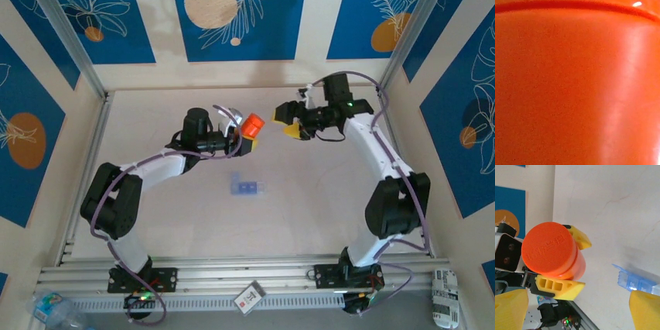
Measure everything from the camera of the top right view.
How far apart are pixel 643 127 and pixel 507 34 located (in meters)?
0.034

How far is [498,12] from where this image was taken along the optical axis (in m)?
0.055

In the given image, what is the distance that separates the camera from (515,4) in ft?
0.174

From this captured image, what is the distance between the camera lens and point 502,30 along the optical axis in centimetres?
5.1

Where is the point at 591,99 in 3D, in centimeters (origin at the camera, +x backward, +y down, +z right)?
(-5.1, 0.3, 0.3)

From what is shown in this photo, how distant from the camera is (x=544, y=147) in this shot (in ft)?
0.164

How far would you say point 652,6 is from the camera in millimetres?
60

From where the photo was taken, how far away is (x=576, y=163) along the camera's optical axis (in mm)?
50

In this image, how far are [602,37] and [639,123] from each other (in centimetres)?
1.9

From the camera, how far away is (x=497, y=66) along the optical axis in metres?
0.051

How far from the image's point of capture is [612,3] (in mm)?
54

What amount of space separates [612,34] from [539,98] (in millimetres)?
19

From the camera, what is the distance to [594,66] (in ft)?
0.168

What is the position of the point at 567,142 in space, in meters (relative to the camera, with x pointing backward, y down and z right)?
(-0.050, 0.011, -0.002)

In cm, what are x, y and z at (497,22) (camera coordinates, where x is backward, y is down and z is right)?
(-5.2, -1.2, -1.7)

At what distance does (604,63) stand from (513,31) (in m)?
0.019
